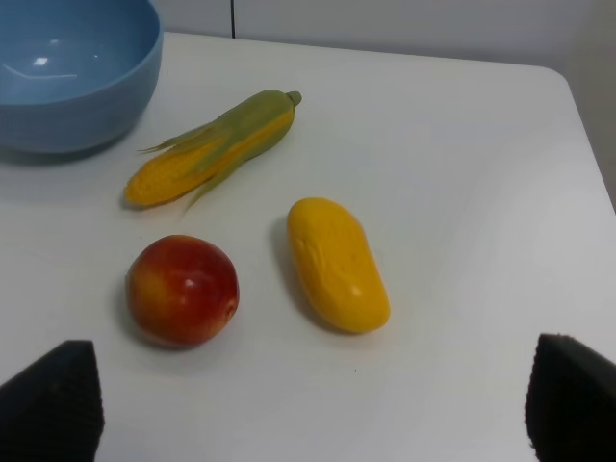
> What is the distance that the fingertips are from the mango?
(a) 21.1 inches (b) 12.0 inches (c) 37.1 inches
b
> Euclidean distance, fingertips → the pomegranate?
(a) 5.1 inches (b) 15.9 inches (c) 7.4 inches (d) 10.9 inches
d
